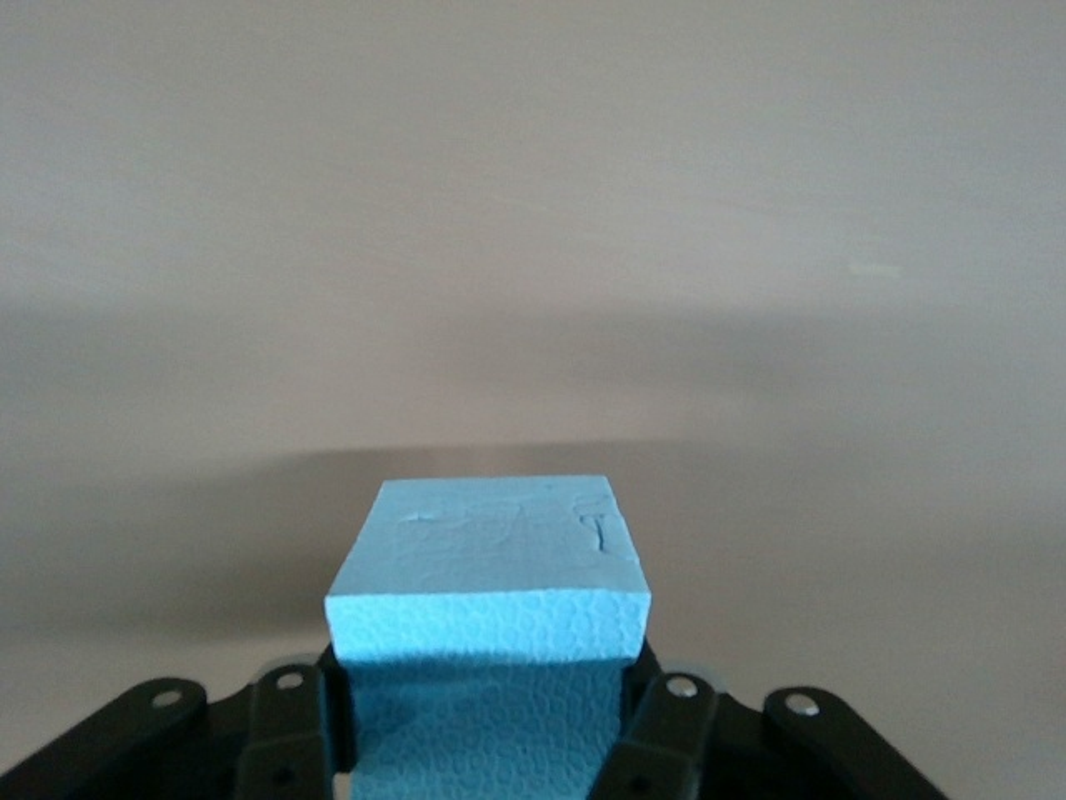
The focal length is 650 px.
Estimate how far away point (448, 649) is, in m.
0.119
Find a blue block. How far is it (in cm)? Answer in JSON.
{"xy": [490, 599], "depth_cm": 11.7}
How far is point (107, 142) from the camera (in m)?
0.186
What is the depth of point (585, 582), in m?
0.121
